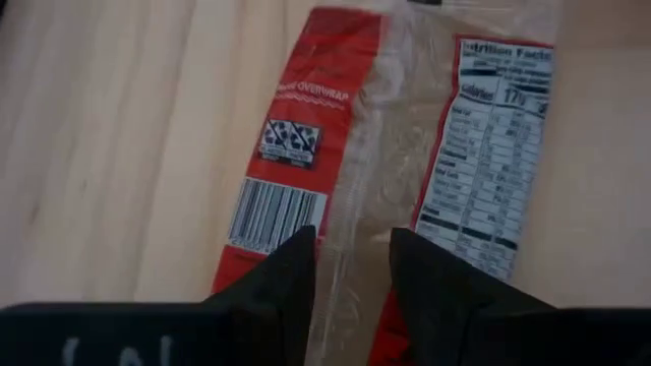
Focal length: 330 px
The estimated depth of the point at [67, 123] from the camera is 16.7 centimeters.
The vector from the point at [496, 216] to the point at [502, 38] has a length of 7.3 centimeters.
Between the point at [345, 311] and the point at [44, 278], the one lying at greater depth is the point at [44, 278].
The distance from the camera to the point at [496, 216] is 11.5 centimeters.
